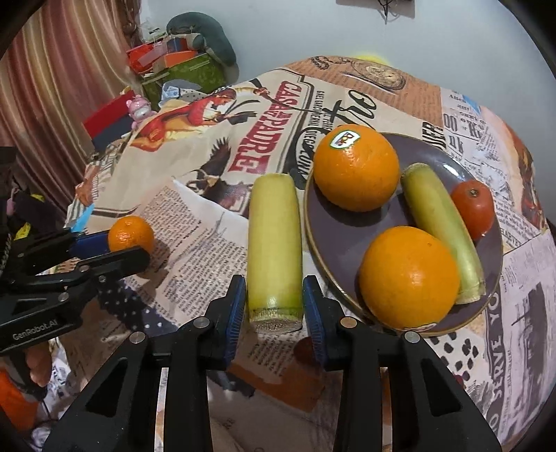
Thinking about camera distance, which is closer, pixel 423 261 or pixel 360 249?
pixel 423 261

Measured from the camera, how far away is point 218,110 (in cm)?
26.7

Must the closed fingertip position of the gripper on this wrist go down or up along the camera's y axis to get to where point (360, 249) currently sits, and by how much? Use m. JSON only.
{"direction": "up", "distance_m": 0.023}

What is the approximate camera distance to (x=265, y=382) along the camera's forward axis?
0.344ft

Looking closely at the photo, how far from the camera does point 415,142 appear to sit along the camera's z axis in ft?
0.57

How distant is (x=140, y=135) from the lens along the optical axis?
254mm

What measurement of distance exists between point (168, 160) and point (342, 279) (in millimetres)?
231

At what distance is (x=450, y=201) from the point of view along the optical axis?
114 mm

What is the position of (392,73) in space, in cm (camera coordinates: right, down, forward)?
(27.6, -35.8, 33.6)

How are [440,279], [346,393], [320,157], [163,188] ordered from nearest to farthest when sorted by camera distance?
[346,393] → [440,279] → [320,157] → [163,188]

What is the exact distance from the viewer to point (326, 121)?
252 millimetres

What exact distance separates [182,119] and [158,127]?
0.128 feet

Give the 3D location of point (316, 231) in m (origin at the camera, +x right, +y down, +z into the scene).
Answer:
(0.031, 0.001, 0.144)

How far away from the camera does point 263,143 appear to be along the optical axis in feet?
0.71

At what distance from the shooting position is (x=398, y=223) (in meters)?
0.15

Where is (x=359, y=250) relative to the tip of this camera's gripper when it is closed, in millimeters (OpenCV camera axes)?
(61, -22, 15)

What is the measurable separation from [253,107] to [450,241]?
11.60 inches

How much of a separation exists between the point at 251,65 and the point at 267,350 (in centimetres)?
154.7

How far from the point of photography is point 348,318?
0.08 metres

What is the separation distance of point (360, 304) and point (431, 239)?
0.06m

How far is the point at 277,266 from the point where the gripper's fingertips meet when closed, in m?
0.03

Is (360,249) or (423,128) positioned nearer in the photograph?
(360,249)

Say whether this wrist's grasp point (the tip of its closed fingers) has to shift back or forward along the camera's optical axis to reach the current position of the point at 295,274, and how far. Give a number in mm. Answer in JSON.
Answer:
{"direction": "back", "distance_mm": 19}

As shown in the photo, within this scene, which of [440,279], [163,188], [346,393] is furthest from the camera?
[163,188]

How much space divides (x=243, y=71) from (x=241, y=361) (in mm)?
1599

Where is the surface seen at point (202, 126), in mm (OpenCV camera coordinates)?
(-89, -134, 246)

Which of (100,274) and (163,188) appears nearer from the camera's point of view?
(100,274)
